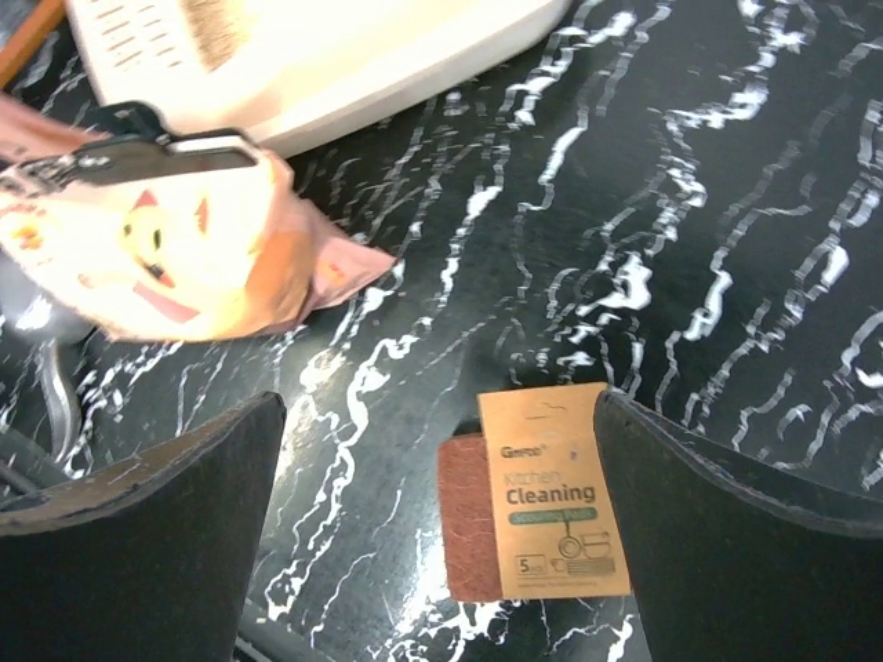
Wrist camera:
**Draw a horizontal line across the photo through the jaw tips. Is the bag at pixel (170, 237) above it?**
Yes.

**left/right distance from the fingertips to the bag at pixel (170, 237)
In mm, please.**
Left 159 mm.

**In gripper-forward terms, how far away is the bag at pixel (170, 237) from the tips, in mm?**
About 166 mm.

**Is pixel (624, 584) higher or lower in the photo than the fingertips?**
Lower.

